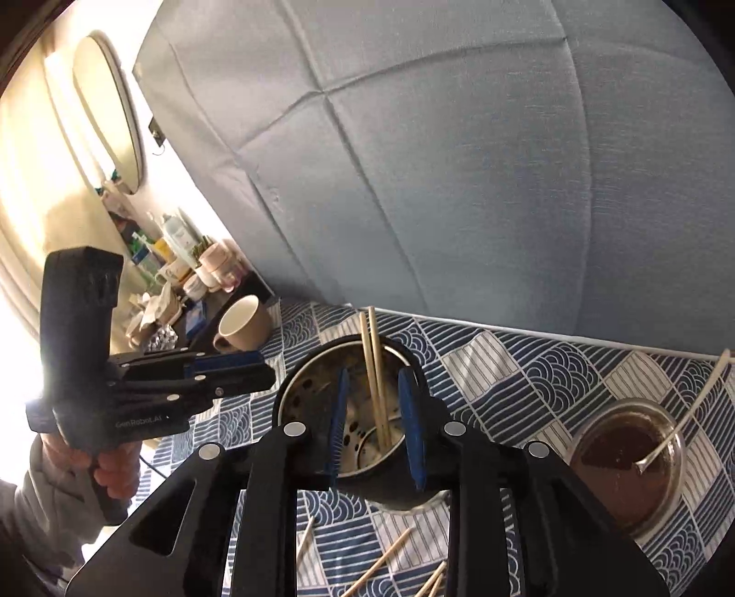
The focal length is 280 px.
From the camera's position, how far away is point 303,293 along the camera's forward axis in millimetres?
532

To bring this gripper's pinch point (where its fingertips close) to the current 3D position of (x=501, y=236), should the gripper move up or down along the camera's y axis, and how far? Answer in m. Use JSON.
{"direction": "up", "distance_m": 0.099}

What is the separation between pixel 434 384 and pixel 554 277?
18.3 cm

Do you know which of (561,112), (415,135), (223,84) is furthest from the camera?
(223,84)

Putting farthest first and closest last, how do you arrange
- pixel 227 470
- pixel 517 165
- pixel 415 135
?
1. pixel 415 135
2. pixel 517 165
3. pixel 227 470

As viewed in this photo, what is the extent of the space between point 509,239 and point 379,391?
0.17 meters

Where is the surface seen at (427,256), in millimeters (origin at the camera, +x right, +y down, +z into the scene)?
(66, -54, 303)

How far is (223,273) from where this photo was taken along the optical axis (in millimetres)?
549

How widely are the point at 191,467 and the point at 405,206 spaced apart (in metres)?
0.27

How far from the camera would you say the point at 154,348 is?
1.628 ft

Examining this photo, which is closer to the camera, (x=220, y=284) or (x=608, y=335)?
(x=608, y=335)

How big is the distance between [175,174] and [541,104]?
2.049 feet

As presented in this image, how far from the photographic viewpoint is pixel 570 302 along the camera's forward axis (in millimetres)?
240

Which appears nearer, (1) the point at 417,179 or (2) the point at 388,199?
(1) the point at 417,179

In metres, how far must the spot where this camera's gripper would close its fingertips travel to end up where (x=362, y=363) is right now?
0.07

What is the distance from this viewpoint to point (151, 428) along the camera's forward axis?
9.3 cm

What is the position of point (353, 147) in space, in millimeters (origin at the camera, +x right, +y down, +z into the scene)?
(-13, -147, 235)

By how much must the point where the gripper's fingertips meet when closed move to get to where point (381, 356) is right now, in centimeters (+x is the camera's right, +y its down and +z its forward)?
(0.8, -0.2, 5.9)

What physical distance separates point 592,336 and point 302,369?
0.32 meters

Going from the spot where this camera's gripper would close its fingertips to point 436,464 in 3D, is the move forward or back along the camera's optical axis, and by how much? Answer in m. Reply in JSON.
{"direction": "back", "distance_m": 0.060}

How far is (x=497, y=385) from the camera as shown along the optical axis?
0.28 meters

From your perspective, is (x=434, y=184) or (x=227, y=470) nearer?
(x=227, y=470)

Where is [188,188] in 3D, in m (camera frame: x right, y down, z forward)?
(-0.370, -0.242, 0.463)

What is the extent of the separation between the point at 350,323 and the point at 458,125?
0.34 metres

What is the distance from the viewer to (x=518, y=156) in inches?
6.63

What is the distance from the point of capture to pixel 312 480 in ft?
0.22

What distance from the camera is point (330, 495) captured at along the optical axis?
10.44 inches
